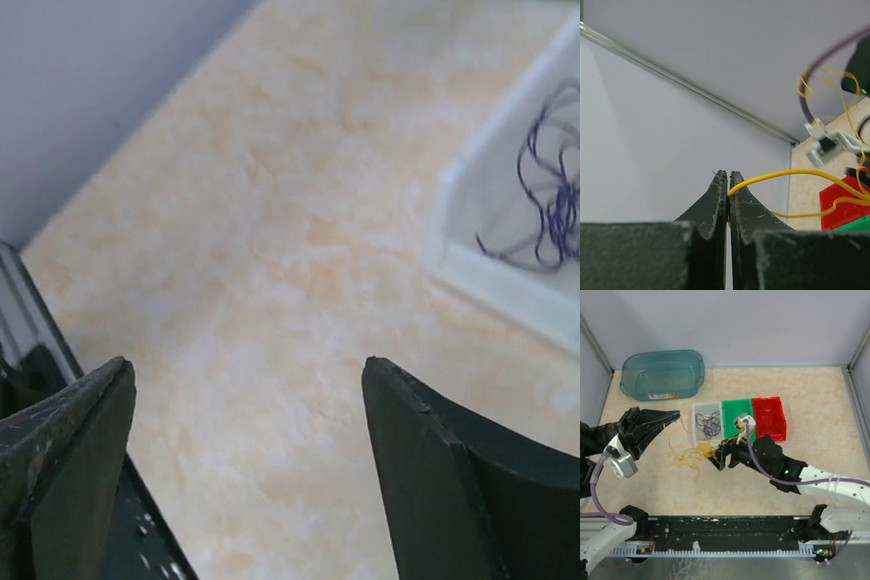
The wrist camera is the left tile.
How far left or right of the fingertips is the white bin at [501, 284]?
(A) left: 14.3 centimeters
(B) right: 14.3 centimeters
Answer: (B)
